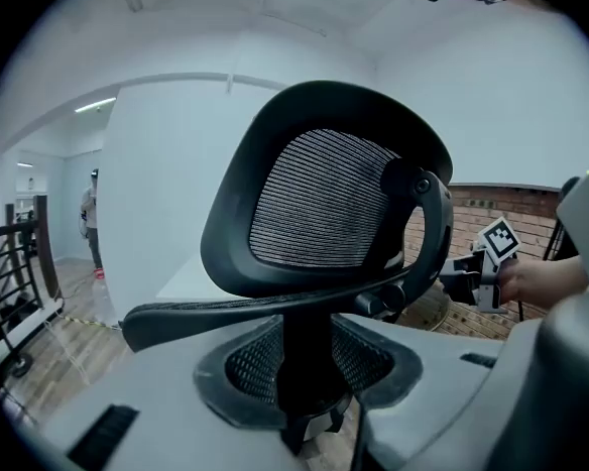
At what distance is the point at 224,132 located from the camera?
96.4 cm

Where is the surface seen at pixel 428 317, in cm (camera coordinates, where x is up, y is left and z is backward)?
(-68.3, -111.2, -91.4)

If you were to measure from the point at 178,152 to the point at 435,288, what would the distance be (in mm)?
2206

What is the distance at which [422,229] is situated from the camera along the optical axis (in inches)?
41.72

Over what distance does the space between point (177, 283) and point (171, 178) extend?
78.2 cm

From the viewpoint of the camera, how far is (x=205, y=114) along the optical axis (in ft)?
2.920

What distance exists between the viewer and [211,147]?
37.70 inches

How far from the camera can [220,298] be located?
0.541 meters

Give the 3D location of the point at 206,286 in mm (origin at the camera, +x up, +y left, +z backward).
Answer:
(-222, 391, -608)

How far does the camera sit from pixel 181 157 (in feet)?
2.962

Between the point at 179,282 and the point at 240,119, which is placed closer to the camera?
the point at 179,282

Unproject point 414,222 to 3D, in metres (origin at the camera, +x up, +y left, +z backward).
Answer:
(0.127, -1.058, -1.137)

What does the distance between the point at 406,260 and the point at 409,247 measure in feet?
0.413

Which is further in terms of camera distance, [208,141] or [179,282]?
[208,141]

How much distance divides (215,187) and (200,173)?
14.7 cm

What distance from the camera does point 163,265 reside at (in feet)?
3.198

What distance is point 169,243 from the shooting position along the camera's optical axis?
0.973 meters

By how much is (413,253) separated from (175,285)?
1.672 m

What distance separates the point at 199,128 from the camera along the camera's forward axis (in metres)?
0.900

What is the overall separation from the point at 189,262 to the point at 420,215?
1.775 meters
